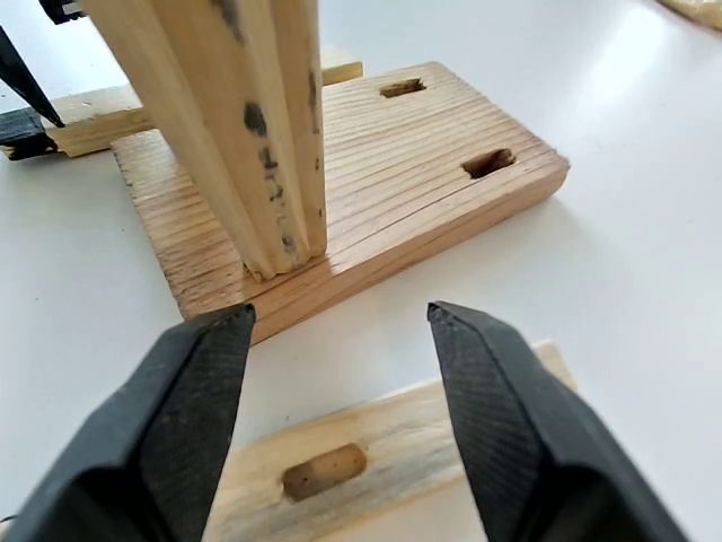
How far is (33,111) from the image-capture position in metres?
0.197

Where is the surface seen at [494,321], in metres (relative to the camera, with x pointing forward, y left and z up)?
(0.077, -0.031, -0.007)

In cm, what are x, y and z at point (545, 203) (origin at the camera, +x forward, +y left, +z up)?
(19.9, -11.0, 5.0)

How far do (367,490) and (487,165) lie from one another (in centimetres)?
16.7

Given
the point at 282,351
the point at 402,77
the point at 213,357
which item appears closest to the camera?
the point at 213,357

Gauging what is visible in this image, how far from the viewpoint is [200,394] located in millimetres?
68

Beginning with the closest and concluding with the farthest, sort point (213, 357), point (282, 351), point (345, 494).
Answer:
point (213, 357)
point (345, 494)
point (282, 351)

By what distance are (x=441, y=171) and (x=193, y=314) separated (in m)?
0.130

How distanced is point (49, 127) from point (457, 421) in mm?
250

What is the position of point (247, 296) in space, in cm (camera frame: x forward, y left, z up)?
(12.9, 4.0, -0.2)

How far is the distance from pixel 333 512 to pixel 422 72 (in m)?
0.239

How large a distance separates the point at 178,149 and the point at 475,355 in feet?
0.274

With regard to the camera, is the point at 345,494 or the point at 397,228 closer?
the point at 345,494

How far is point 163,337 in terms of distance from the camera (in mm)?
70

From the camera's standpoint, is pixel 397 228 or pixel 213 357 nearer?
pixel 213 357

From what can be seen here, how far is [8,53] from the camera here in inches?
6.34

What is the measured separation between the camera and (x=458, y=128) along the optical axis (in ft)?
0.620

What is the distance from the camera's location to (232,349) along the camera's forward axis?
8.8 centimetres

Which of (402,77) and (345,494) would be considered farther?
(402,77)

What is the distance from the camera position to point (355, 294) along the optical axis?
0.156 metres

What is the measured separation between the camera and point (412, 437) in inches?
4.45

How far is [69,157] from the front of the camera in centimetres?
20.0

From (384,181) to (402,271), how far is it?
44 mm
